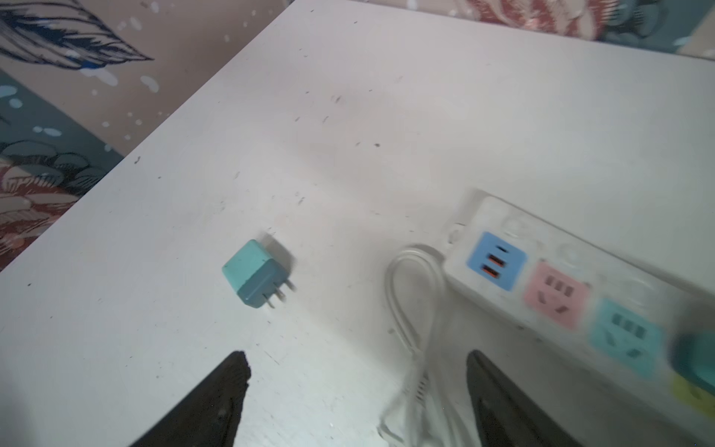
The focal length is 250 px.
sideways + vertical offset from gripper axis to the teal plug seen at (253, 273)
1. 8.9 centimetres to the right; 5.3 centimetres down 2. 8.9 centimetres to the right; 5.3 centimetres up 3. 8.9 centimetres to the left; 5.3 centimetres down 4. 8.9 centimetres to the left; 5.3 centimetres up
3. 8.9 centimetres to the left; 5.3 centimetres down
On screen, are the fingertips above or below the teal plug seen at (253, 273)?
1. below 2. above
1. below
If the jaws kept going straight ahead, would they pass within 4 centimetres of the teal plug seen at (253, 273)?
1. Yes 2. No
2. No
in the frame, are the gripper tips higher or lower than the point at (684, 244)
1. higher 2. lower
2. lower
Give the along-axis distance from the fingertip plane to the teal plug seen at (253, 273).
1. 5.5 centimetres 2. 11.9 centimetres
2. 11.9 centimetres
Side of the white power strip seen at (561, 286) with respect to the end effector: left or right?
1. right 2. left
1. right
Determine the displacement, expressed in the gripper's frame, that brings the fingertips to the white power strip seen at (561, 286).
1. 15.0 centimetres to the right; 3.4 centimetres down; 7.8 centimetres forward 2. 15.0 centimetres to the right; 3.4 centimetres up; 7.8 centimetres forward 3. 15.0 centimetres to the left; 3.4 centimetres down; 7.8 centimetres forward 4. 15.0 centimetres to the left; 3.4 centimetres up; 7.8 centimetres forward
1. 15.0 centimetres to the right; 3.4 centimetres down; 7.8 centimetres forward
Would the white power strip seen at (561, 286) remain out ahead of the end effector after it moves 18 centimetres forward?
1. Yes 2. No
2. No
